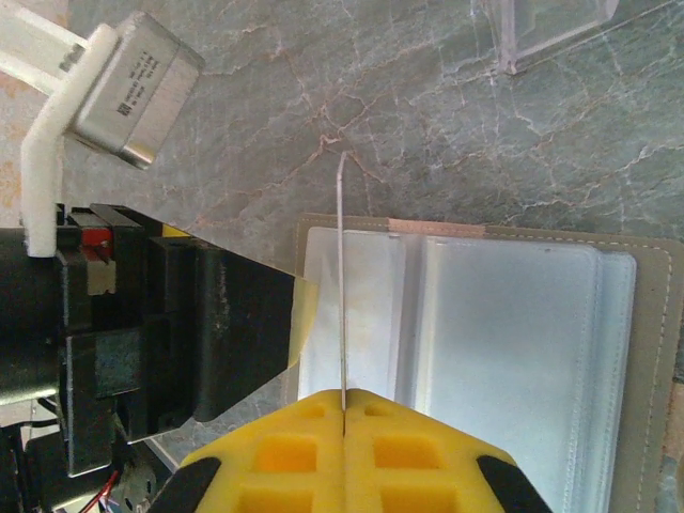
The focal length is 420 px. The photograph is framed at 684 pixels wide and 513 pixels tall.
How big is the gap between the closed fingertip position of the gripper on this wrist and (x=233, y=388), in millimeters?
64

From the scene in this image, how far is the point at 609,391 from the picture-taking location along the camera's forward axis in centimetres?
12.0

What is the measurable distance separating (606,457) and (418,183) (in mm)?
114

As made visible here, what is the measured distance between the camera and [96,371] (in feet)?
0.36

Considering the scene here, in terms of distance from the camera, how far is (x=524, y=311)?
5.33 inches

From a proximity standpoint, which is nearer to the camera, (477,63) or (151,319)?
(151,319)

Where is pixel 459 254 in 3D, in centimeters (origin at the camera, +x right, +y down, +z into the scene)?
(4.1, 0.1, 15.1)

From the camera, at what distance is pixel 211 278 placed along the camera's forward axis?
0.13m

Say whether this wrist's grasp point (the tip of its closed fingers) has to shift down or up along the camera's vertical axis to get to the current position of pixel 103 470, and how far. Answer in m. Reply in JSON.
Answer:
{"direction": "down", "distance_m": 0.158}

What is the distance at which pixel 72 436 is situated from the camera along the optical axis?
10.8 centimetres

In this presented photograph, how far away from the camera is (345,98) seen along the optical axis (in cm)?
20.0

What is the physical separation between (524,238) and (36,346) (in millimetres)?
156

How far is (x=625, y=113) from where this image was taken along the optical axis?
12.6 cm

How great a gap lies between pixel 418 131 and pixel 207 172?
0.17 meters

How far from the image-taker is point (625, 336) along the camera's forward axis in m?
0.12

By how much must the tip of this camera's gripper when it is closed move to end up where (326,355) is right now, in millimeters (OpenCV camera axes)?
(-10, 13, 104)

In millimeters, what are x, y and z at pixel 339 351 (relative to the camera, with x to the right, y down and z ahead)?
(-3, 45, 192)

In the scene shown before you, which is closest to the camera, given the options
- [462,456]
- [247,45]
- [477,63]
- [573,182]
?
[462,456]

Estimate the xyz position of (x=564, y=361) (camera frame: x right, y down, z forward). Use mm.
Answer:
(67, 33, 128)

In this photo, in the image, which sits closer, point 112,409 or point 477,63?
point 112,409

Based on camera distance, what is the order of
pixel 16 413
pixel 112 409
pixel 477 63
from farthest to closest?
pixel 16 413
pixel 477 63
pixel 112 409

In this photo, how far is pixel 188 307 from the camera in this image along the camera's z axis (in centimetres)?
13.4

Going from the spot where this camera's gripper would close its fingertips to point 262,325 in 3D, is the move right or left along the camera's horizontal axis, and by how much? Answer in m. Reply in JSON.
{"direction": "left", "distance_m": 0.030}

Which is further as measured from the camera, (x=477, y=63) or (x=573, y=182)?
(x=477, y=63)

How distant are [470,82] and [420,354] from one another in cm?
10.6

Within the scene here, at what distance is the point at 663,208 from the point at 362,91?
127 millimetres

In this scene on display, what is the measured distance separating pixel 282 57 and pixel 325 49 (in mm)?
34
